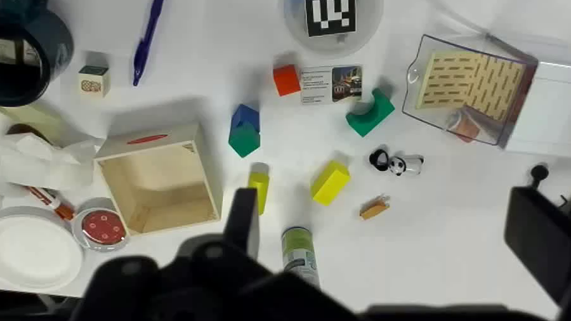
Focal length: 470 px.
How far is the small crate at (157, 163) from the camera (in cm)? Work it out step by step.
True size ~ 14.1 cm
Edge pixels: (150, 131), (168, 228)
Size in the image = sqrt((168 - 150)**2 + (228 - 131)**2) = 99 px
Distance from the camera = focal length * true size / size in the image = 470 * 14.1 / 99 = 66.9 cm
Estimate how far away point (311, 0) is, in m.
0.503
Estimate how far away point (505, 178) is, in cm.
73.4
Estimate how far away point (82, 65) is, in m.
0.605
